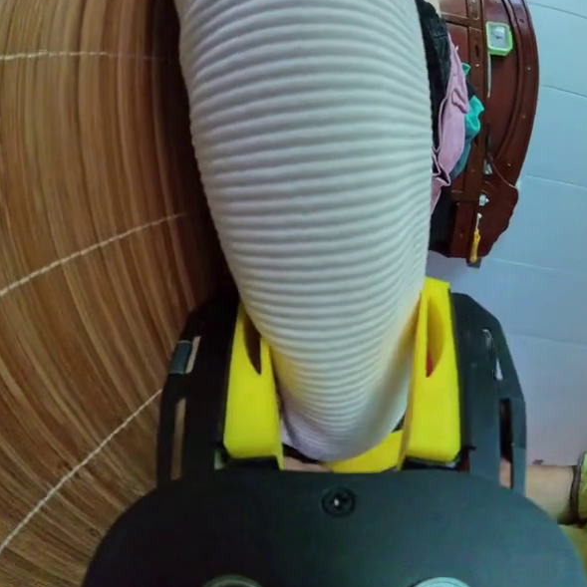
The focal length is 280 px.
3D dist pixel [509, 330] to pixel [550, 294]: 1.3 feet.
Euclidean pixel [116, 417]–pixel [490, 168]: 5.9 feet.
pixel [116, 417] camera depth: 0.5 feet.
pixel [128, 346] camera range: 0.5 feet.
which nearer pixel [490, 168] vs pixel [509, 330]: Pixel [490, 168].
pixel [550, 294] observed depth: 4.6 feet.
